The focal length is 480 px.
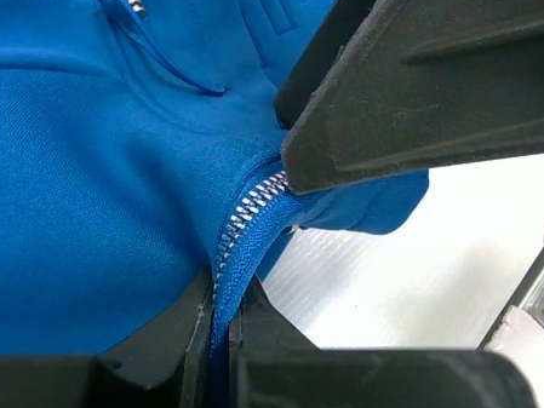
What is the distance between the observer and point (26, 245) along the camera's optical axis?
0.522 feet

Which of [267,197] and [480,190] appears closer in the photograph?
[267,197]

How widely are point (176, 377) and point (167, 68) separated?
0.553ft

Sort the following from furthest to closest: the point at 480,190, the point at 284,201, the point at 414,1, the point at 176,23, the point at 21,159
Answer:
1. the point at 480,190
2. the point at 176,23
3. the point at 21,159
4. the point at 284,201
5. the point at 414,1

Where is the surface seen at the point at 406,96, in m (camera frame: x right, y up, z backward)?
(0.027, 0.022, -0.098)

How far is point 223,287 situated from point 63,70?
0.125 m

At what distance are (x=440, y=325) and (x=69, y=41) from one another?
278mm

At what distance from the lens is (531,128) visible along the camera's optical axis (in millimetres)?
96

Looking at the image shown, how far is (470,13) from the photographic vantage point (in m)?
0.092

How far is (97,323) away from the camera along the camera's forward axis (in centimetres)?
16.9

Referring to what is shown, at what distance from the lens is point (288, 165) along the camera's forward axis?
0.355ft

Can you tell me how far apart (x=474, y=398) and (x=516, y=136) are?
7.7 centimetres

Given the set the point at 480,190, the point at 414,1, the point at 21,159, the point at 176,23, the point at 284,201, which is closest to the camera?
the point at 414,1

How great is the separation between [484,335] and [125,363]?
0.314m

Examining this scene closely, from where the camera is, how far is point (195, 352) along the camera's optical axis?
0.261 ft

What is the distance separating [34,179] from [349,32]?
0.400ft

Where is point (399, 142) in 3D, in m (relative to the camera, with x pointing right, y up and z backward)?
(0.026, 0.013, -0.101)

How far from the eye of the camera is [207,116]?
19.1 cm

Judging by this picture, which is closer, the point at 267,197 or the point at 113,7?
the point at 267,197

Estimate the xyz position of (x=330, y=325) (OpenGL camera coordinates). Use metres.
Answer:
(0.036, -0.076, -0.296)

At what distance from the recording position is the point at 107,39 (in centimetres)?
20.8

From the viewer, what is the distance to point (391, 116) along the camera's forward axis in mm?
99

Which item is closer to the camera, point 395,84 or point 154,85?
point 395,84
